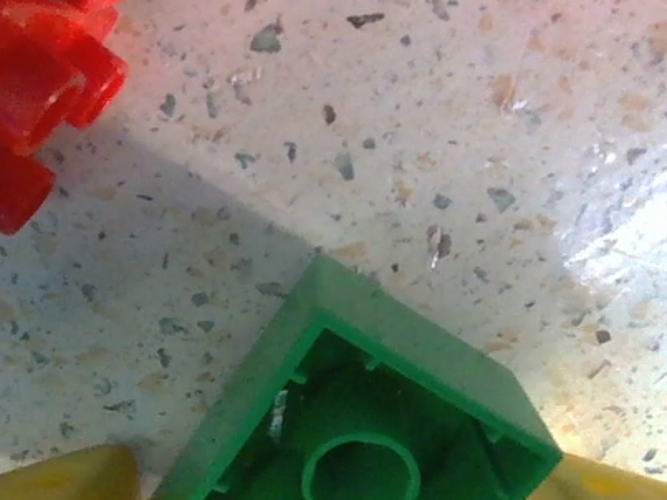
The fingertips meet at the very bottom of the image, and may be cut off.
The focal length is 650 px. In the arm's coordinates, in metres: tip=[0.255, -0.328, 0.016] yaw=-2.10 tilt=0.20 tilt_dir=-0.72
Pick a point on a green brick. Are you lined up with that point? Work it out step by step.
Green brick: pixel (340, 495)
Going straight down, the gripper lands at: (323, 482)
Offset right in the image ≈ 0.002 m
Offset up in the image ≈ 0.009 m (measured parallel to the ground, though from here the point appears below the landing spot)
Image right, in the arm's axes = (cos(yaw), sin(yaw)) = (cos(-2.10), sin(-2.10)) = (-0.505, -0.863)
Image up, in the arm's axes = (-sin(yaw), cos(yaw)) = (0.863, -0.505)
Move = offset right × image right + offset up × image up = 0.002 × (-0.505, -0.863) + 0.009 × (0.863, -0.505) = (0.007, -0.006) m
New position = tip + move = (0.255, -0.328) + (0.007, -0.006) = (0.262, -0.334) m
Distance to move = √(0.007² + (-0.006)²) = 0.009 m
Lined up (within 0.02 m)? 0.009 < 0.02, so yes
